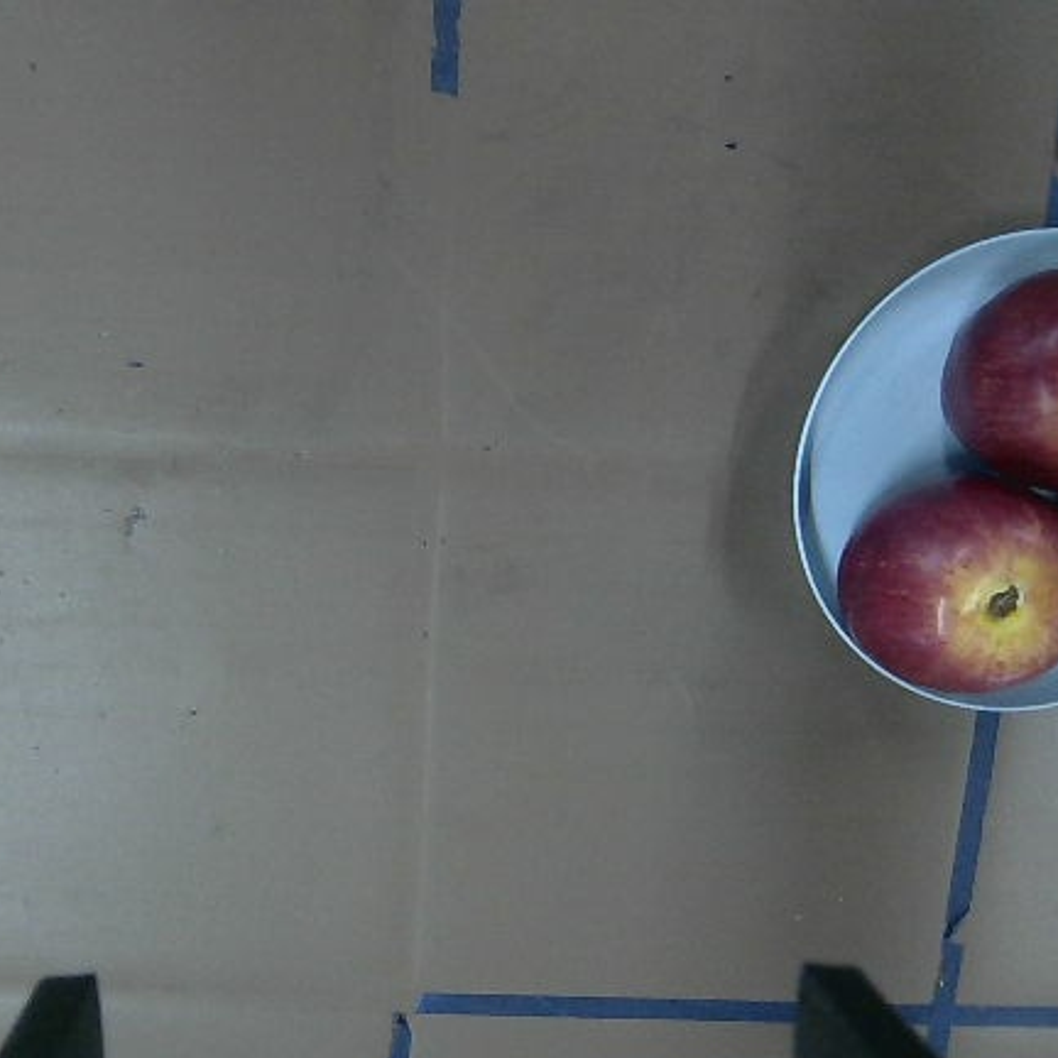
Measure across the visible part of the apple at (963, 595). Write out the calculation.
Real span ≈ 7.7 cm
Edges: (963, 476), (963, 691)
Apparent span = 691 - 476 = 215 px
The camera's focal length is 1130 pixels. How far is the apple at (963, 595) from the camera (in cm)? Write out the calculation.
Distance = focal length · real span / apparent span = 1130 · 7.7 / 215 = 40.5 cm
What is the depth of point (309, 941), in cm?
48.8
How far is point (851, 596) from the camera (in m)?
0.427
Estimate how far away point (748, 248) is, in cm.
43.3
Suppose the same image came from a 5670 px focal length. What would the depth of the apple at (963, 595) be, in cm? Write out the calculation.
Distance = focal length · real span / apparent span = 5670 · 7.7 / 215 = 203.1 cm
